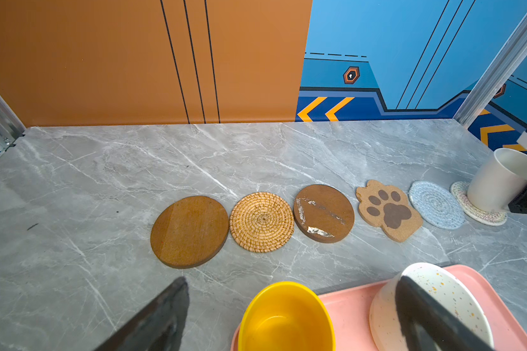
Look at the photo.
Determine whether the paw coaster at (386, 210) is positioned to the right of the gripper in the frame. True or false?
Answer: true
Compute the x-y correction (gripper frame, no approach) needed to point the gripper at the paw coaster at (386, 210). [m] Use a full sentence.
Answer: It's 0.181 metres to the right and 0.160 metres down in the gripper's frame.
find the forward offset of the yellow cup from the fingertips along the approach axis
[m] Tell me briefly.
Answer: 0.085 metres or so.
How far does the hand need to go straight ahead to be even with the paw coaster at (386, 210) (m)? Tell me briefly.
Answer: About 0.263 metres, forward only.
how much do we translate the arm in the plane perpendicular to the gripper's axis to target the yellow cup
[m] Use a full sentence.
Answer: Move the gripper 0.005 metres to the left and 0.192 metres down.
